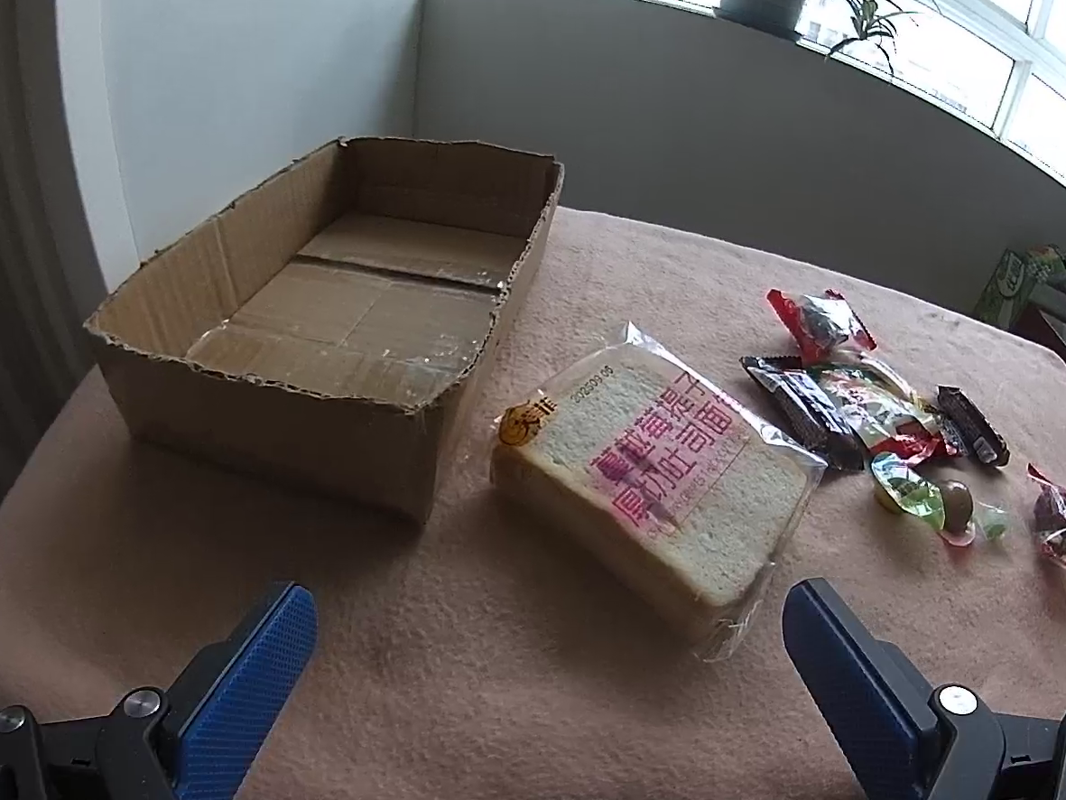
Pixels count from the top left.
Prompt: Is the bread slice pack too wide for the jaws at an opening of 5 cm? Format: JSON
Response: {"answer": true}

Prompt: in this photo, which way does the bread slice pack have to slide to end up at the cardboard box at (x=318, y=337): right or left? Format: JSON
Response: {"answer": "left"}

